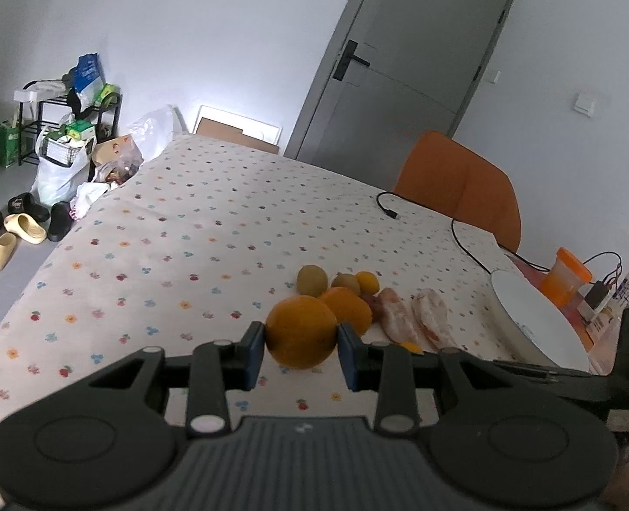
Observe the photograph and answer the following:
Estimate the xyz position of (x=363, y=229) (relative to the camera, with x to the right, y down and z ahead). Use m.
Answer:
(0.064, -0.034, 0.421)

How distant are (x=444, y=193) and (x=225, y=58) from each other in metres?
1.28

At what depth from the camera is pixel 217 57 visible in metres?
1.37

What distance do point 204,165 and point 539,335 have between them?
0.53 meters

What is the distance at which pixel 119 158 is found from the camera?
1.40 m

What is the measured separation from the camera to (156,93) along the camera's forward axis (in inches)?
55.92

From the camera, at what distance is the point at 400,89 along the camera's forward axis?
5.079 feet

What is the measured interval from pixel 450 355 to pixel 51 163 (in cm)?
169.4

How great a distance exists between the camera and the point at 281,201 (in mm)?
401

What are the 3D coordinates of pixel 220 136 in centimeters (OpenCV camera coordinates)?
(-48.5, -61.9, 155.5)

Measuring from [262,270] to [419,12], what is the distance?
69.67 inches

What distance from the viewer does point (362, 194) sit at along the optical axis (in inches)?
21.29

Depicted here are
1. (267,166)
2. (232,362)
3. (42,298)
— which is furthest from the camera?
(267,166)

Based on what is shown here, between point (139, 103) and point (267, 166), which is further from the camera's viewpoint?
point (139, 103)

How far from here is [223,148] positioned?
0.49 metres

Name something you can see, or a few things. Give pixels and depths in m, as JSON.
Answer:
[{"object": "orange", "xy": [301, 332], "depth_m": 0.138}, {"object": "spotted tablecloth", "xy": [202, 240], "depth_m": 0.274}]

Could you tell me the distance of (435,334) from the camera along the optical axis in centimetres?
27.3

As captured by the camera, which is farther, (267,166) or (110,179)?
(110,179)
